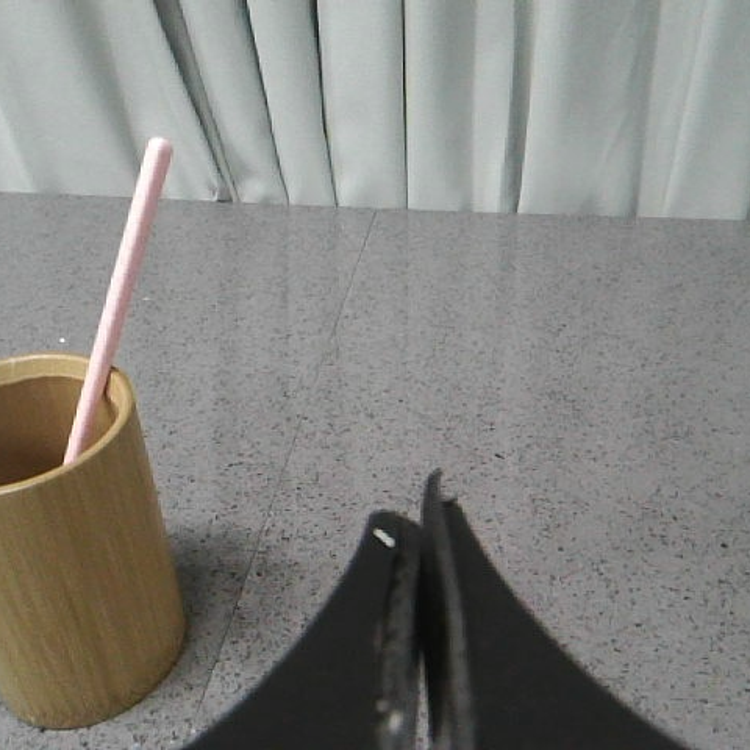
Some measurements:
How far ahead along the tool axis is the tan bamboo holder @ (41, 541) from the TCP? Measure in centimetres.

About 12.3 centimetres.

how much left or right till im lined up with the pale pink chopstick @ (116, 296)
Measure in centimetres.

About 10.9 centimetres to the left.

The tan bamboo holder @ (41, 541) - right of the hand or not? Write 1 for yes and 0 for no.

0

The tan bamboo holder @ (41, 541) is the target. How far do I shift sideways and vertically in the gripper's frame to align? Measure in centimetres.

The gripper should go 12.5 centimetres to the left and 7.8 centimetres down.

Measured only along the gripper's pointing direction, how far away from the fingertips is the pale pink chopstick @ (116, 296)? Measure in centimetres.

The pale pink chopstick @ (116, 296): 17.3 centimetres.

